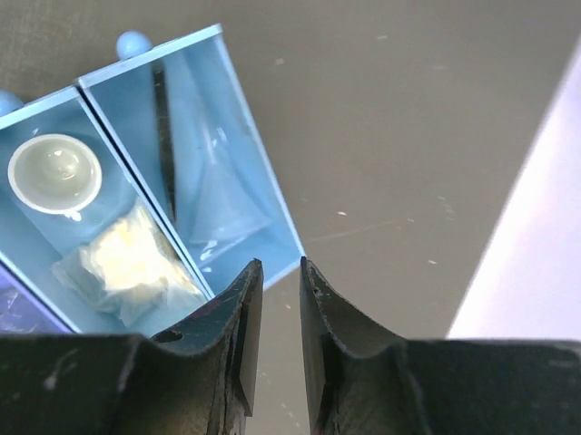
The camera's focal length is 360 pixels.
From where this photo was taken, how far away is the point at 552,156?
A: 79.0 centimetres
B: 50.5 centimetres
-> B
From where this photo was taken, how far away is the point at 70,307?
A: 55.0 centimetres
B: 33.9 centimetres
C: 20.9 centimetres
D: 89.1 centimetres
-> C
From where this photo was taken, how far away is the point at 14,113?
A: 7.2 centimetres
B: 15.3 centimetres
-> B
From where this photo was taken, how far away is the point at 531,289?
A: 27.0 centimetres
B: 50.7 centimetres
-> B
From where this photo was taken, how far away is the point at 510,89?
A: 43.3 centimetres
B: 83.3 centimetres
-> A
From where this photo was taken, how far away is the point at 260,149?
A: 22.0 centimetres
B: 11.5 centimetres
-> A
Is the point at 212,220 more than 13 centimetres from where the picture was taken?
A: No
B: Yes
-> B
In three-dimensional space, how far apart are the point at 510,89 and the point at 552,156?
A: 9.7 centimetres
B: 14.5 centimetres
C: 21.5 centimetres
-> B
